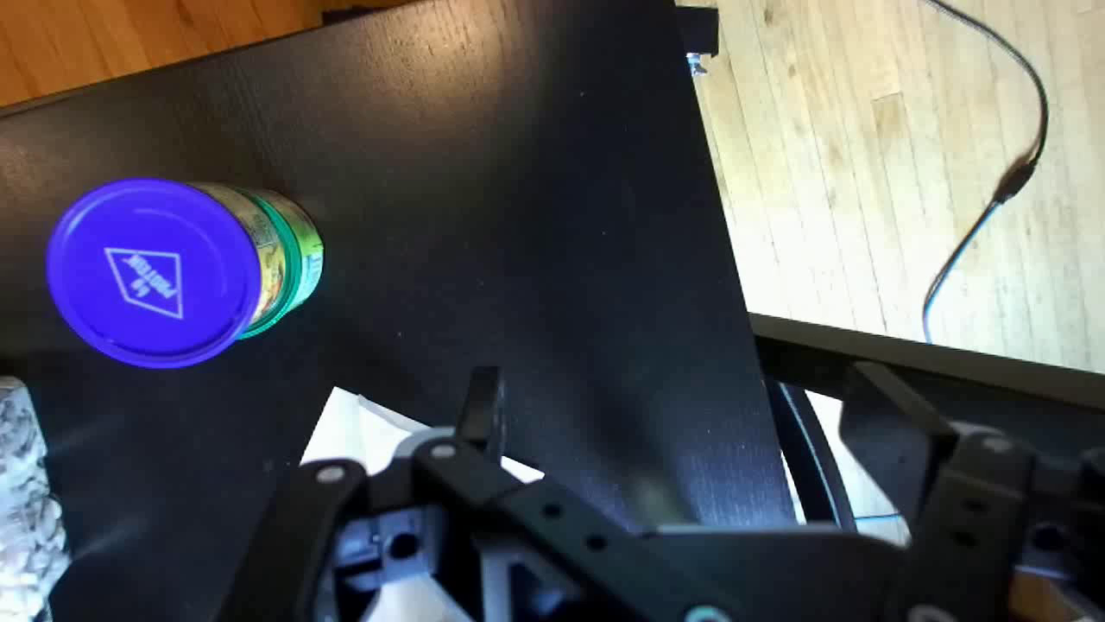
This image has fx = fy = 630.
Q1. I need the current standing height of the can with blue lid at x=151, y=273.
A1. ~132 millimeters

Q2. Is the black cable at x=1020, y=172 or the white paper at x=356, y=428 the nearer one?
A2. the white paper

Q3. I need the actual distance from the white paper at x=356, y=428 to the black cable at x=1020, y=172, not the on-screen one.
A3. ~1409 millimeters

